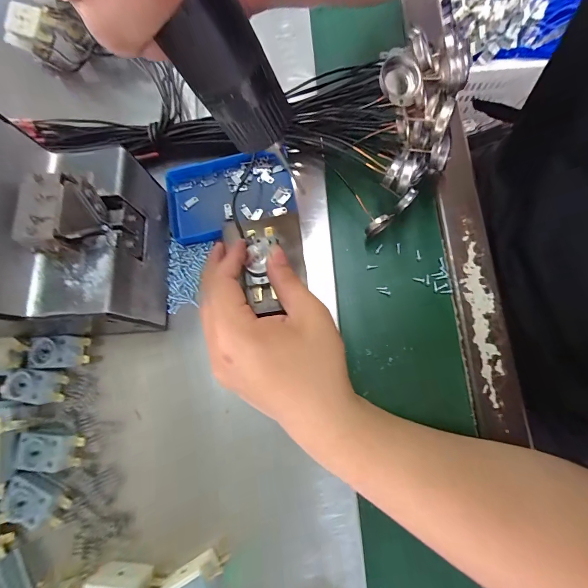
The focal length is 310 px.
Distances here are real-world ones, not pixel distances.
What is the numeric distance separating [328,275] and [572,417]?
262 millimetres

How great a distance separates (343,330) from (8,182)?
26.0 centimetres

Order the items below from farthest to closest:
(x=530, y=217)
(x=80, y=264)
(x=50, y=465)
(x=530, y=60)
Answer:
1. (x=530, y=60)
2. (x=530, y=217)
3. (x=50, y=465)
4. (x=80, y=264)

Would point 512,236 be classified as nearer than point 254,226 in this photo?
No

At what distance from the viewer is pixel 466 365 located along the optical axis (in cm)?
26.1

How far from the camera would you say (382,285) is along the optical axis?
28.0 centimetres

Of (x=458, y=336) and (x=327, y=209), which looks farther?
(x=327, y=209)

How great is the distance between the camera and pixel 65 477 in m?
0.245

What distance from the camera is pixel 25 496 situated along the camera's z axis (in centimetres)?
23.7

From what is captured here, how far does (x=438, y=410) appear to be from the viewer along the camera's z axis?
25.4 cm

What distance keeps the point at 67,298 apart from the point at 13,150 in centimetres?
10.2

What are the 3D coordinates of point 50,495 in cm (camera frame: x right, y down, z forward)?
(-18.7, 15.5, 24.0)

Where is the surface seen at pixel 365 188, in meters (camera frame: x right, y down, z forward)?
(0.070, -0.103, 0.304)

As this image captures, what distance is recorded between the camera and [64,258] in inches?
8.00

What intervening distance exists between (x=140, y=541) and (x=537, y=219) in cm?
41.6

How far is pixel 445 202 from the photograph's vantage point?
0.291 metres

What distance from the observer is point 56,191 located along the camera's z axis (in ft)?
0.624

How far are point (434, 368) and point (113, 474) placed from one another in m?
0.274

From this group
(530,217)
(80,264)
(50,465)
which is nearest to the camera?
(80,264)

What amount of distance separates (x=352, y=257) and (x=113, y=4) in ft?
0.759

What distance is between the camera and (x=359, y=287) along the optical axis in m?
0.283

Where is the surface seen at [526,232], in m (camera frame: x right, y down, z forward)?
(0.202, -0.053, 0.270)
